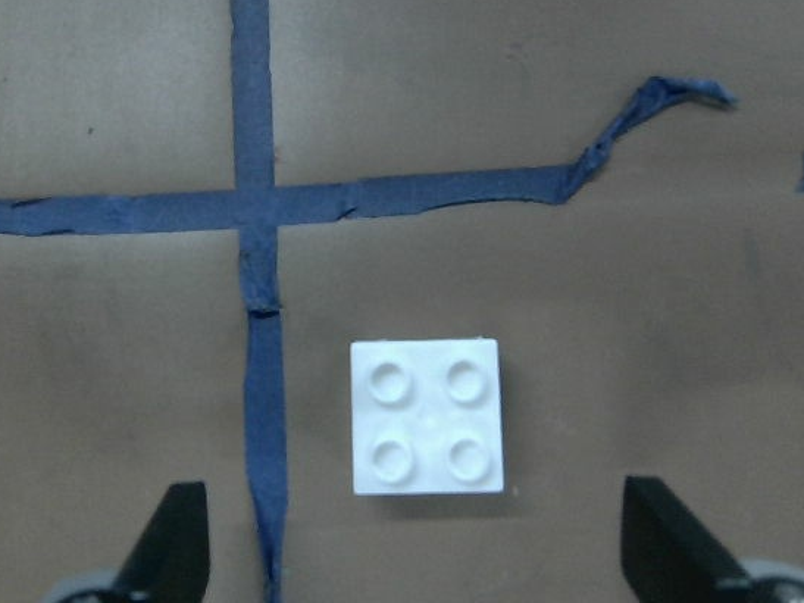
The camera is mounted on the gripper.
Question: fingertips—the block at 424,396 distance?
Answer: 3.0 centimeters

